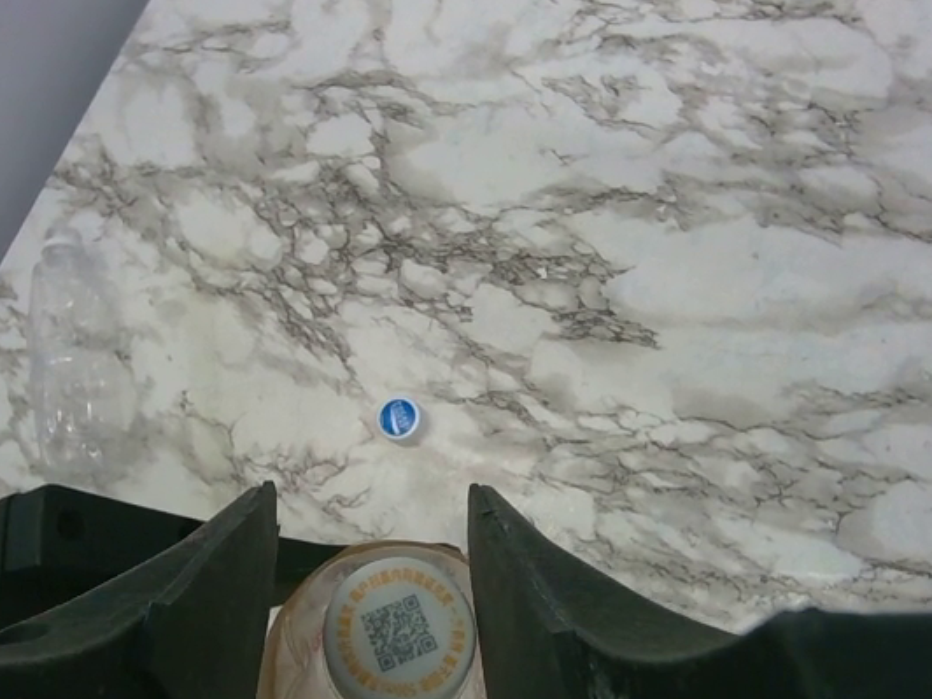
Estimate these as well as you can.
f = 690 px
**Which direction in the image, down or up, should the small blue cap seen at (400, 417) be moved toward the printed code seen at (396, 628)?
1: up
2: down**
2

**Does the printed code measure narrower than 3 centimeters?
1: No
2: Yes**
2

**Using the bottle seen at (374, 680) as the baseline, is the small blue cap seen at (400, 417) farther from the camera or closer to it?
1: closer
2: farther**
2

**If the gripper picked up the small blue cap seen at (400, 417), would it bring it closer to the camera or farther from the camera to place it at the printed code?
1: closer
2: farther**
1

